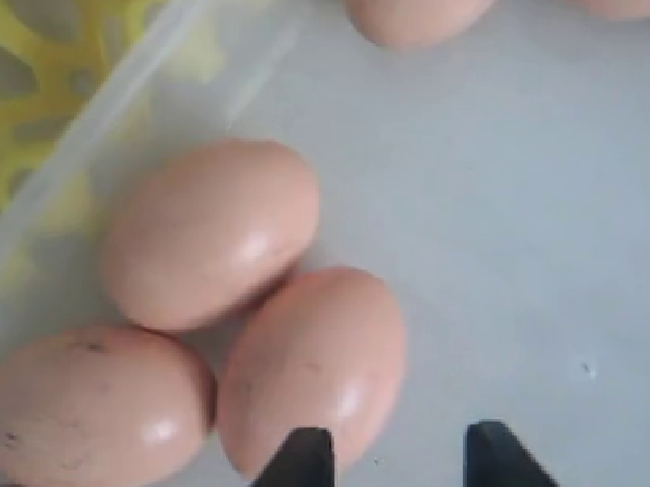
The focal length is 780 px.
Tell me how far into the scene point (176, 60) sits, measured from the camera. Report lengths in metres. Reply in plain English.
Point (176, 60) is at a depth of 0.229m.
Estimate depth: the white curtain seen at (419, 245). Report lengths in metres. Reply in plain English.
I can't spot any white curtain.
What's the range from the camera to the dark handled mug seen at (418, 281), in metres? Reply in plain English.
No dark handled mug in view, so I can't say.
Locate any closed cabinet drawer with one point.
I don't see any closed cabinet drawer in this image.
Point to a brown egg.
(312, 370)
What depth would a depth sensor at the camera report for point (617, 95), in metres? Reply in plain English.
The depth at point (617, 95) is 0.218m.
